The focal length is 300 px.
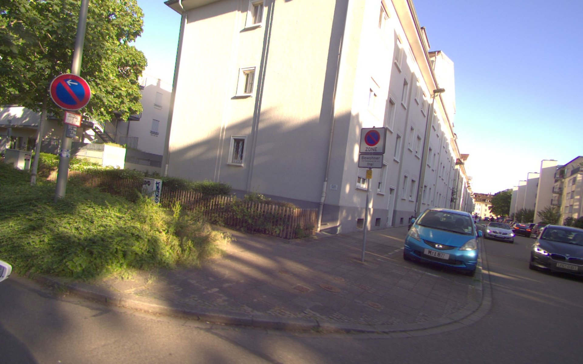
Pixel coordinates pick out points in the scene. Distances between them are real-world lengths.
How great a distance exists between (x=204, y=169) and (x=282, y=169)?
4633 mm

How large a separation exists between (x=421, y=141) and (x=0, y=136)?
3846cm

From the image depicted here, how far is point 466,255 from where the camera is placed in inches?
275

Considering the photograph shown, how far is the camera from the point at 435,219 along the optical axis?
929 centimetres

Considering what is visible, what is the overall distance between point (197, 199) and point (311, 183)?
13.8 feet

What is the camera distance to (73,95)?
16.6ft

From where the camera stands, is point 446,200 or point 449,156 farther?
point 446,200

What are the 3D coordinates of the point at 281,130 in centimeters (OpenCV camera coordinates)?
(-46, -233, 1227)

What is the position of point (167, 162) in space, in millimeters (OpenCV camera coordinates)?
(-6676, -1400, 15939)

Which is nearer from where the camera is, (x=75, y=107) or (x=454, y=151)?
(x=75, y=107)

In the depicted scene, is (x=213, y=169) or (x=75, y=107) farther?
(x=213, y=169)

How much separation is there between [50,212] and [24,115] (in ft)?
99.3

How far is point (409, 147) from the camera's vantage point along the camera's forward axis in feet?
61.8

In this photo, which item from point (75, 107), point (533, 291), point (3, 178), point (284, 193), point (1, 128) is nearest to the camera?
point (75, 107)

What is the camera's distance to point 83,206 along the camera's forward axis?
5.13m

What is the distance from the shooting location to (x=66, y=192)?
5727 millimetres

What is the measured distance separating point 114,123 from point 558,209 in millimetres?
89442

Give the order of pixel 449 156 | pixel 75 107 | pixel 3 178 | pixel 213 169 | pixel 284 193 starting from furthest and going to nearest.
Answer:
pixel 449 156 > pixel 213 169 > pixel 284 193 > pixel 3 178 > pixel 75 107

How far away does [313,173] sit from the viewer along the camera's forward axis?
37.4ft

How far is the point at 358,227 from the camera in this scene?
509 inches

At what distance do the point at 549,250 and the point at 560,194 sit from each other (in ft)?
264

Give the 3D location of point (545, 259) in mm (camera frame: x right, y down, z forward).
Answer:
(8101, 2147, 9611)

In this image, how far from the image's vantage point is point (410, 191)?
20.9 meters
